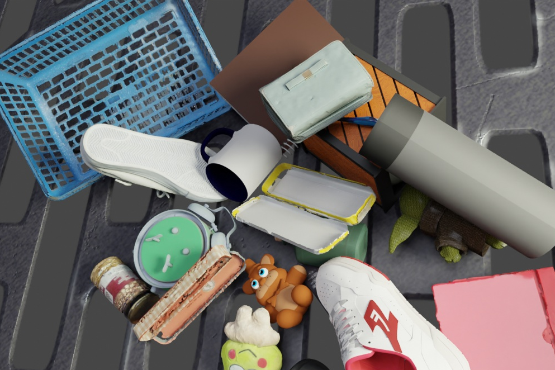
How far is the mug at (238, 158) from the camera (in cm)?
79.7
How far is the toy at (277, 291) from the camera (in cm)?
74.0
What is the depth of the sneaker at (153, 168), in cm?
81.2
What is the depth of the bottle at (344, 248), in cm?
74.0
